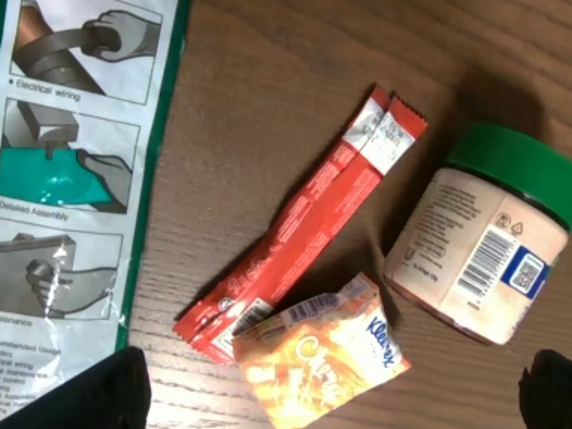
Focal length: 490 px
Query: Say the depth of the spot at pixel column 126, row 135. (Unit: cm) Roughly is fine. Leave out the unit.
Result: 21
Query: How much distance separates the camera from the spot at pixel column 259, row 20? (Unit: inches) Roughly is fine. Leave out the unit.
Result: 9
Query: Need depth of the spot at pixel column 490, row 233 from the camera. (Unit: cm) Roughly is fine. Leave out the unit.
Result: 19
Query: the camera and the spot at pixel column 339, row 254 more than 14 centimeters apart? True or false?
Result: true
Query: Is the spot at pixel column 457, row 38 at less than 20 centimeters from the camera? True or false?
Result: false
